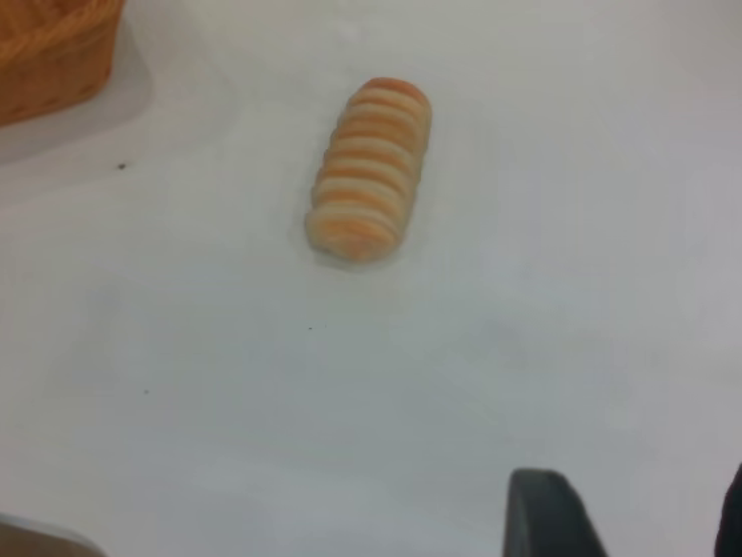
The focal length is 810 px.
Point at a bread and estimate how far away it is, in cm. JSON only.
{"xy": [369, 167], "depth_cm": 50.6}
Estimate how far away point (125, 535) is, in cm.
41.9
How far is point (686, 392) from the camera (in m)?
0.481
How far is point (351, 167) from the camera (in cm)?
50.8
